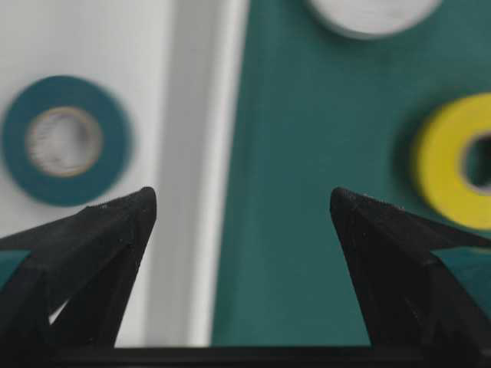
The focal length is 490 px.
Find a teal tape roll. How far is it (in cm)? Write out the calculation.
Position in the image: (58, 103)
Opposite edges: (19, 95), (109, 185)
Apparent span = √((109 - 19)² + (185 - 95)²) = 127 px
Actual span ≈ 6.7 cm
Distance = focal length · actual span / apparent span = 490 · 6.7 / 127 = 25.9 cm
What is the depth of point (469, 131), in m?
0.262
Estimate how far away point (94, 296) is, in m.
0.131
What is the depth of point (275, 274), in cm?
28.9
